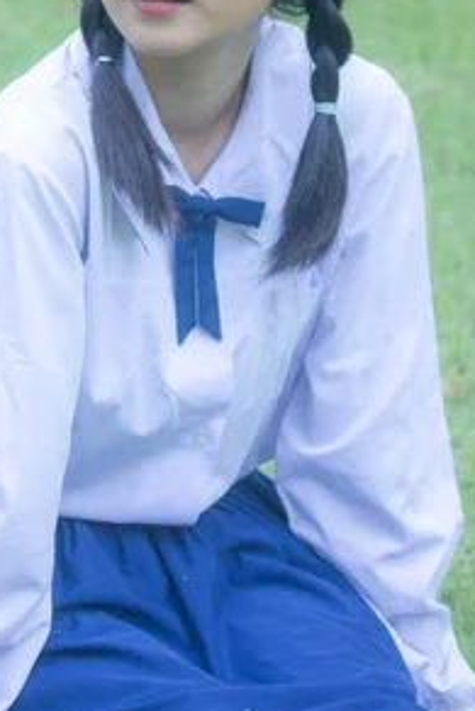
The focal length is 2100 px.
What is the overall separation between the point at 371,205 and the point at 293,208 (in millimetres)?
135

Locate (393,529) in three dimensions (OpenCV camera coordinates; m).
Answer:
(0.21, 0.23, 2.80)

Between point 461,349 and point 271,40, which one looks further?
point 461,349

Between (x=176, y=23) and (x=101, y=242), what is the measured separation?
279mm

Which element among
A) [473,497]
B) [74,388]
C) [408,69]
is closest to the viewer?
[74,388]

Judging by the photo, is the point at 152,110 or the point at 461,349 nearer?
the point at 152,110

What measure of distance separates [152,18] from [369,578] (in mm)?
809

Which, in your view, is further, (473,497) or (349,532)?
(473,497)

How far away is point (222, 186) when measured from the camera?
2676 mm

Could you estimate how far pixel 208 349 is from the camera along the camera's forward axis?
2.64 m

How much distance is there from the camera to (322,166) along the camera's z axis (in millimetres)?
2646

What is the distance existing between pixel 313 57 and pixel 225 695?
813 millimetres

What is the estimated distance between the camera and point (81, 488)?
2.65 meters

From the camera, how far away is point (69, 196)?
97.9 inches

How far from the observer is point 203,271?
8.64 ft

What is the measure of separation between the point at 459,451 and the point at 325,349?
1.13 metres

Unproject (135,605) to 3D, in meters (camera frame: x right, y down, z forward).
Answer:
(-0.13, 0.31, 2.62)

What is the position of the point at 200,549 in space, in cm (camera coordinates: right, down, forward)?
(-5, 25, 271)

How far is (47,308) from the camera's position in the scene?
2.46 metres

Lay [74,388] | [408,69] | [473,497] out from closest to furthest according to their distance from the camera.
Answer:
[74,388] → [473,497] → [408,69]

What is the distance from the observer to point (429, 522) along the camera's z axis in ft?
9.23

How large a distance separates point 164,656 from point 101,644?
3.1 inches

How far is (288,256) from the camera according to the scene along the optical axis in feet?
8.69
